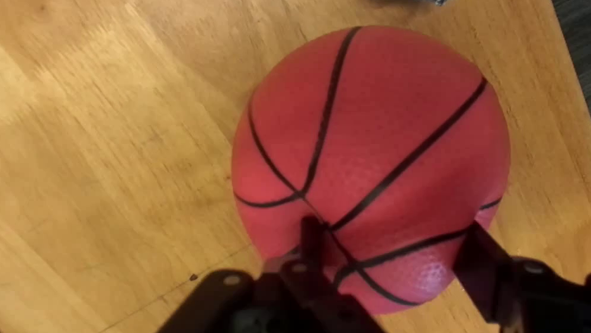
How far does the camera sit from the point at 70,300? Give it in mm. No need to be exact.
Answer: About 313 mm.
What depth does the camera see the point at 161,258 at? Give it in mm. No need to be exact.
Answer: About 308 mm.
Which sits closer to the camera, the point at 495,116 or the point at 41,91, in this frame?
Answer: The point at 495,116.
What's the camera's distance to the point at 574,77? Give it in mm. No need to be exact.
Answer: About 286 mm.
Check whether the distance from the camera to the point at 358,316 exceeds 200 mm.
Answer: Nope.
